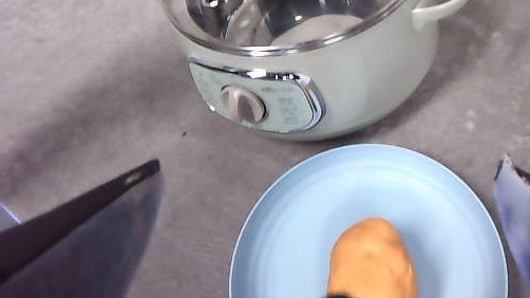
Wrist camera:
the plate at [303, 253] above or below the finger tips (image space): Below.
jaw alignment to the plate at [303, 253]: Left: 2.2 centimetres and down: 19.3 centimetres.
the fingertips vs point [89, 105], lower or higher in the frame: Lower.
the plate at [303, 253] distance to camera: 38.1 centimetres.
